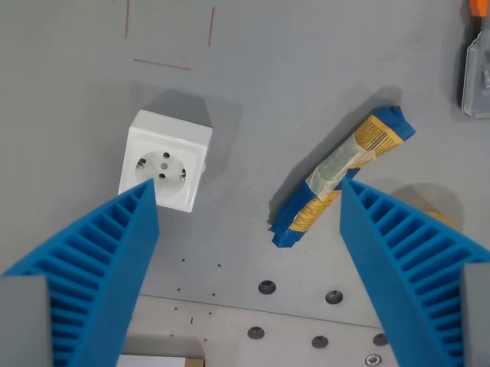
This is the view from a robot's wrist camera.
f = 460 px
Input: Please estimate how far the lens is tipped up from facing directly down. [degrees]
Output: Roughly 25°.
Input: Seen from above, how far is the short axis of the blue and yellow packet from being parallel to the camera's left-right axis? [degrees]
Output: Roughly 39°.
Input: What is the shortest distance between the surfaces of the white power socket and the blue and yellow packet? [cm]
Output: Roughly 7.3 cm.
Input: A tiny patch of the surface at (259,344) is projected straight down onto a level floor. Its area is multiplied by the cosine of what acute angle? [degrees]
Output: Roughly 0°.
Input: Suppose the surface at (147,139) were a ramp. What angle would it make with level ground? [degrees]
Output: Roughly 8°.
